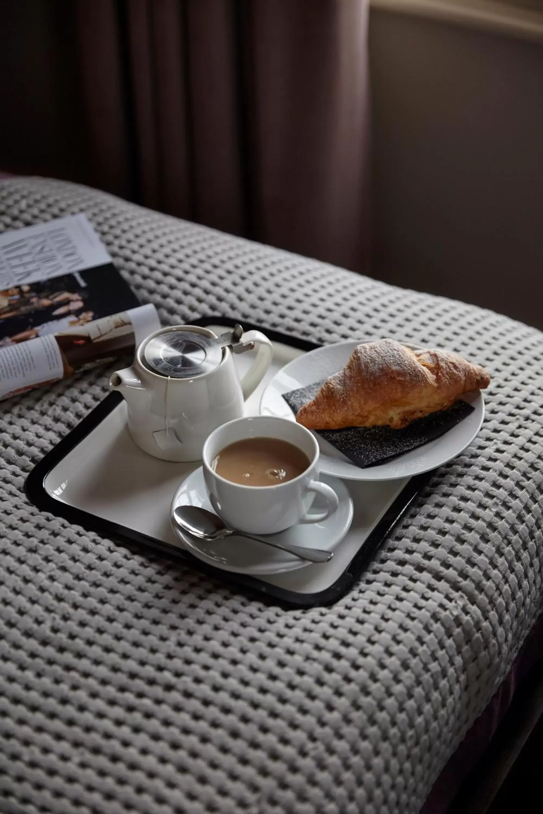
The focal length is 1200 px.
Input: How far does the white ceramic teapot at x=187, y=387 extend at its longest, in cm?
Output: A ruler laid along the white ceramic teapot at x=187, y=387 would read about 13.9 centimeters.
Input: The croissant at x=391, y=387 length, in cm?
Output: In real life, the croissant at x=391, y=387 is about 16.1 centimeters long.
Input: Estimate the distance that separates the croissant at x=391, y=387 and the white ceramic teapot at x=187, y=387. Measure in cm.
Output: The distance of the croissant at x=391, y=387 from the white ceramic teapot at x=187, y=387 is about 17.3 centimeters.
